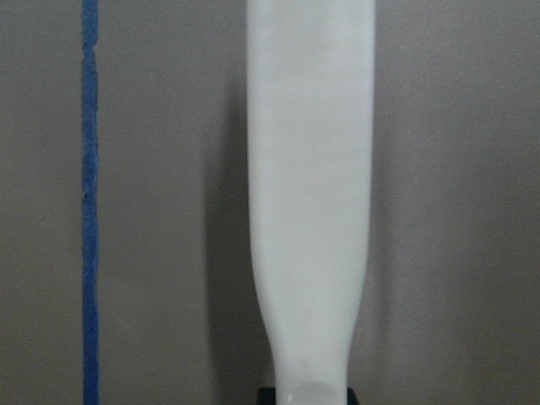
camera depth of the point at column 509, row 21 = 22.3 cm
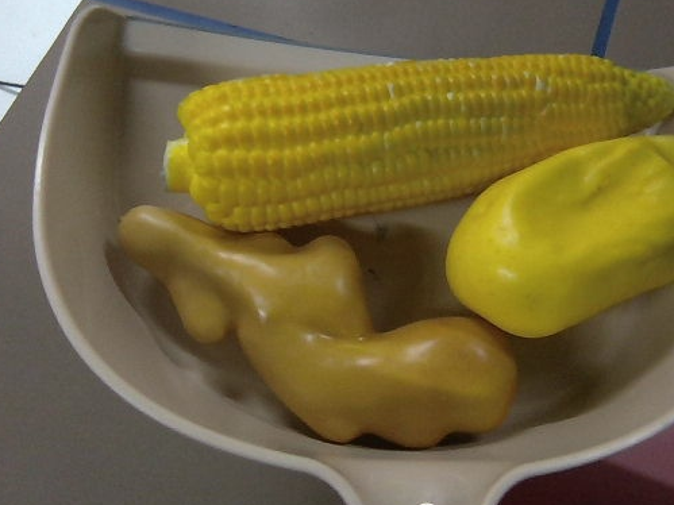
camera depth of the point at column 570, row 276 = 16.5 cm
